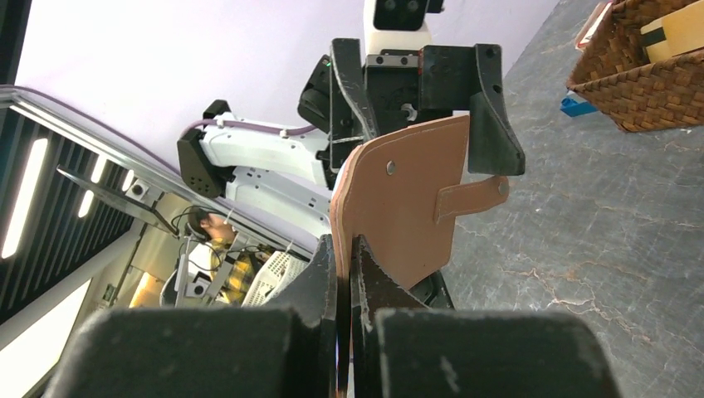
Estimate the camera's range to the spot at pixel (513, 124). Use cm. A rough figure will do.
57
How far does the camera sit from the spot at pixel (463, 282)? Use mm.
474
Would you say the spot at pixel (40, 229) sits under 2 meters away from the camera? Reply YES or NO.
NO
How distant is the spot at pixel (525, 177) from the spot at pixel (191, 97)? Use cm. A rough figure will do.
71
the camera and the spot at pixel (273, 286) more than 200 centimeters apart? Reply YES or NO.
NO
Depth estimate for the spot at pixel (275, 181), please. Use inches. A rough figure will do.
22
